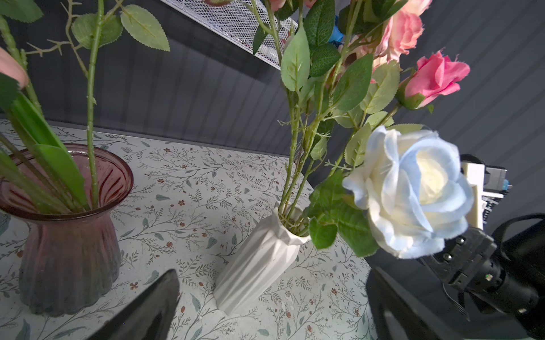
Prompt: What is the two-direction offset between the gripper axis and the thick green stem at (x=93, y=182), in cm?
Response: Left by 20.7 cm / down by 2.4 cm.

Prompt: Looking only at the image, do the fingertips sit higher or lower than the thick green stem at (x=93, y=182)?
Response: Lower.

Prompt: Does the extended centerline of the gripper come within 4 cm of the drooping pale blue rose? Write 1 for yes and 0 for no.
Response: 0

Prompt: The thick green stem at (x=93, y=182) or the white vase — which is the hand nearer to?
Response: The white vase.

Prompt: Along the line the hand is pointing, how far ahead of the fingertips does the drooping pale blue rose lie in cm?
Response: 3.5 cm.

